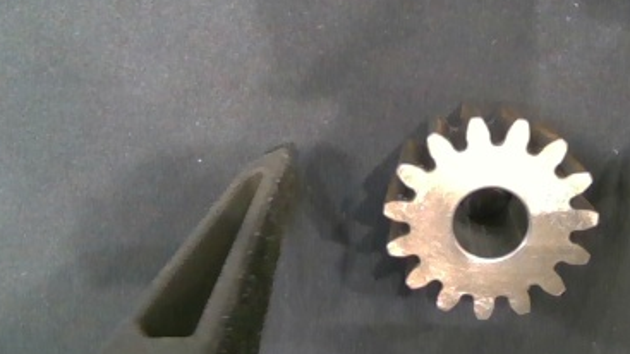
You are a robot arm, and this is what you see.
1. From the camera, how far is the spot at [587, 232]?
about 12.3 cm
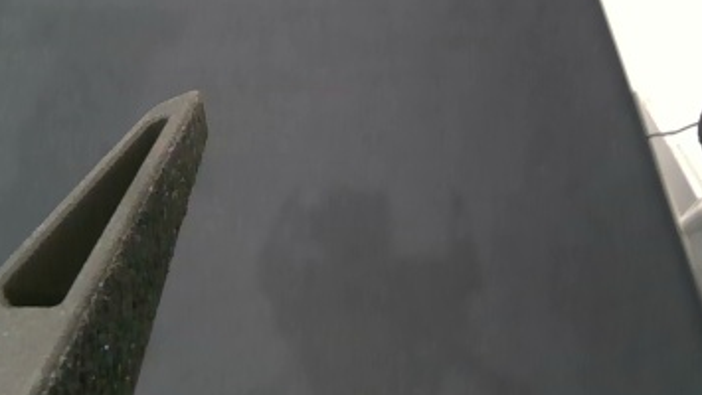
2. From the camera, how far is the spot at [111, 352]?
about 8.7 cm
